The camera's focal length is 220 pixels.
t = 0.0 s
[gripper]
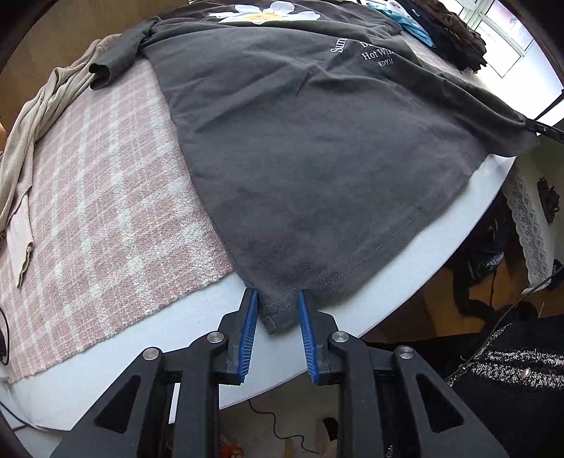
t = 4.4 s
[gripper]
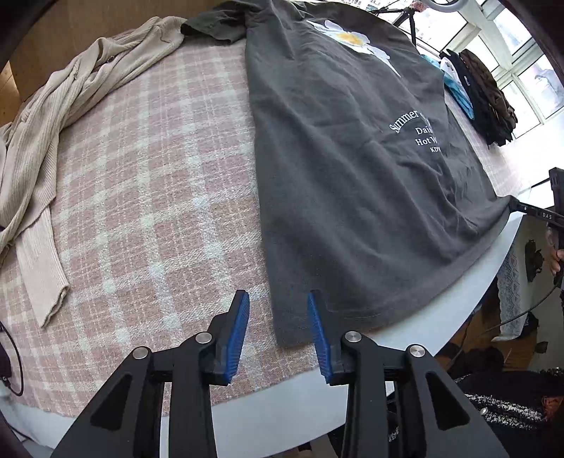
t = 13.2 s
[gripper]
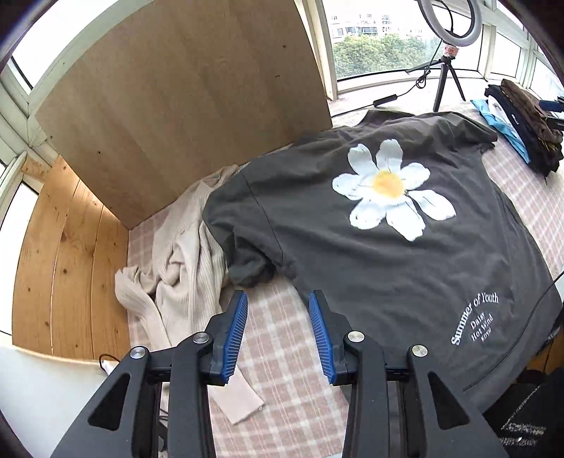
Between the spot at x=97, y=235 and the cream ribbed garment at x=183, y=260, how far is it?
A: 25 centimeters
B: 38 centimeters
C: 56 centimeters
A: 25 centimeters
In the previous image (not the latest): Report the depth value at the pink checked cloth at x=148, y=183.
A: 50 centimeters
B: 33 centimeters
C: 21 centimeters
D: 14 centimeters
D: 14 centimeters
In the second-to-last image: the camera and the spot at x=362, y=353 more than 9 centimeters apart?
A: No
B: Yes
A: No
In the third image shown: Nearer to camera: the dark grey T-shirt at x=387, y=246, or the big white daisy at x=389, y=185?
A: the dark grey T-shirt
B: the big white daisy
A: the dark grey T-shirt
